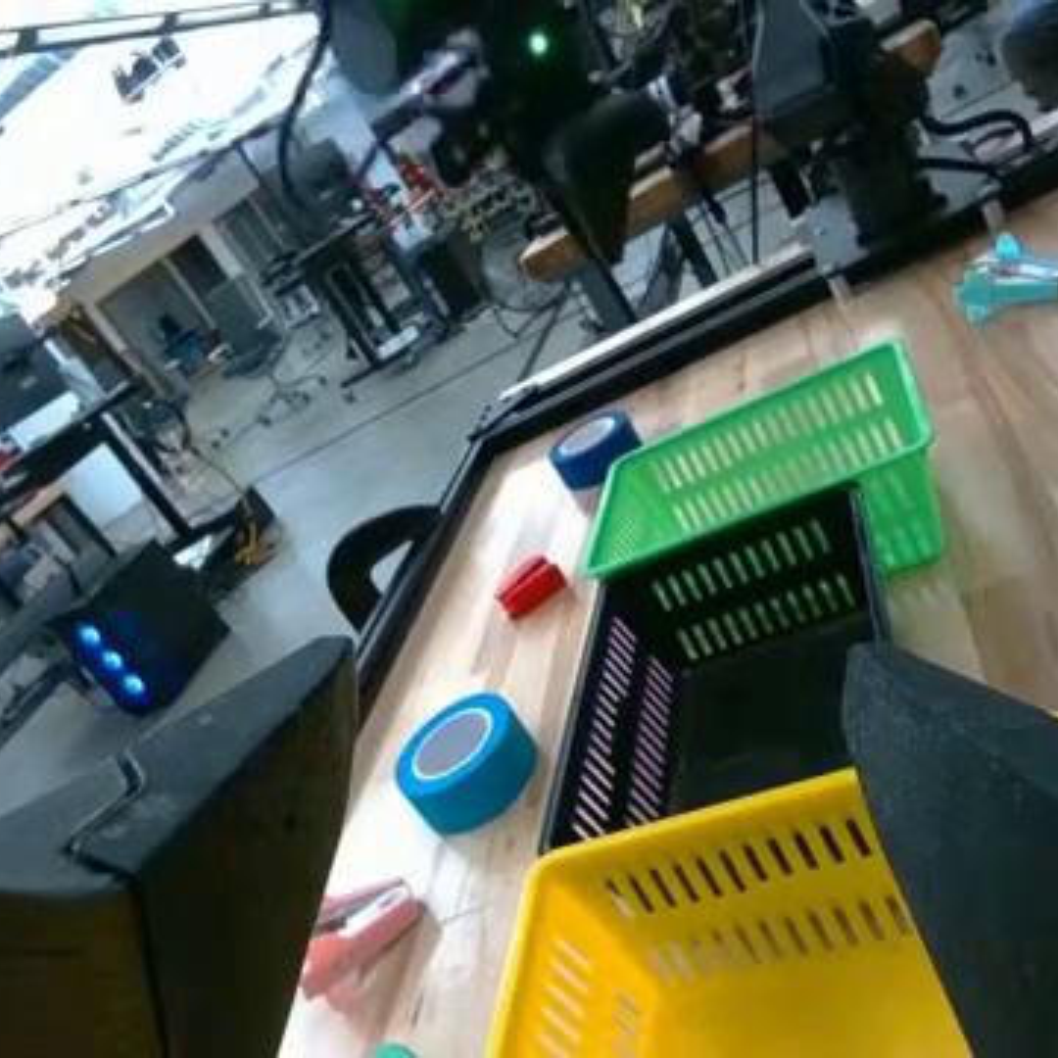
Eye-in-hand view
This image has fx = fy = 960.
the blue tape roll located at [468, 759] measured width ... 5.6 cm
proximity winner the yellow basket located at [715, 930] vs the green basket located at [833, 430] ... the yellow basket
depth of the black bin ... 40.1 cm
